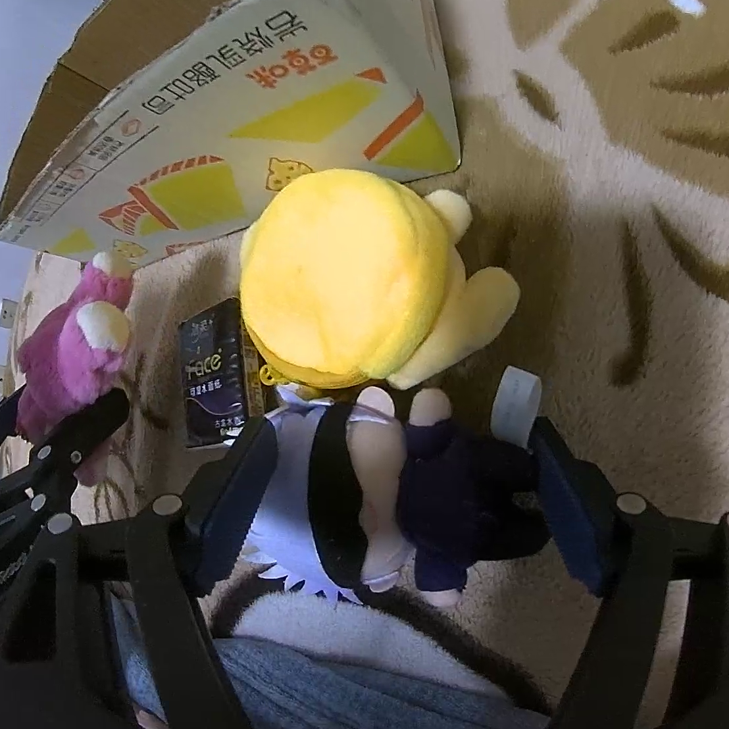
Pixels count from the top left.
> quick q: the round yellow plush or the white tag, which is smaller in real life?
(A) the round yellow plush
(B) the white tag
B
> To reach the dark packet, does the small doll need to go left or right, judging by the image?
(A) right
(B) left
B
> Getting the dark packet to the round yellow plush means moving it which way on screen, right or left?
(A) right
(B) left
A
> If a person carried the small doll to the dark packet, would they be moving it farther from the camera or closer to the camera?
(A) farther
(B) closer
A
> to bring the white tag to the dark packet, closer to camera or farther from camera?
(A) closer
(B) farther
B
> the move from the white tag seen at (516,400) to the round yellow plush seen at (349,275) in camera left/right, up/down, forward/back?
(A) 4.7 centimetres left; 3.5 centimetres up; 1.5 centimetres forward
(B) 4.7 centimetres right; 3.5 centimetres up; 1.5 centimetres forward
(C) 4.7 centimetres right; 3.5 centimetres down; 1.5 centimetres forward
(D) 4.7 centimetres left; 3.5 centimetres down; 1.5 centimetres forward
A
> To get to the round yellow plush, does the small doll need to travel up or down in the frame?
(A) up
(B) down
A
